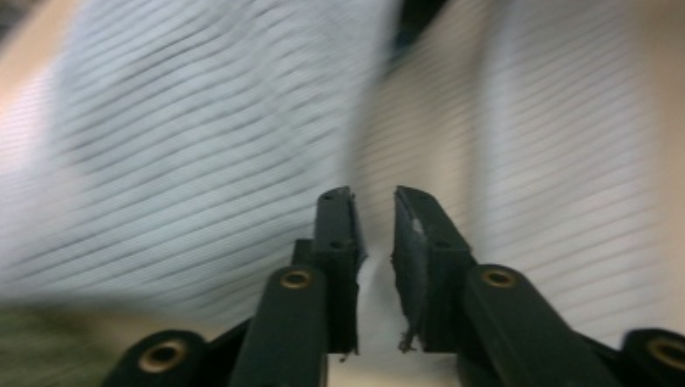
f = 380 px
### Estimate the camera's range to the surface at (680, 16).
0.192 m

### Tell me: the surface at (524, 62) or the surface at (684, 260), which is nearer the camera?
The surface at (684, 260)

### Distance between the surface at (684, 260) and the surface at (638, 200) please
0.028 m

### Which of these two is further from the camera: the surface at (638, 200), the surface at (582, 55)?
The surface at (582, 55)

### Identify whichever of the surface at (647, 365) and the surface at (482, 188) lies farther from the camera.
The surface at (482, 188)

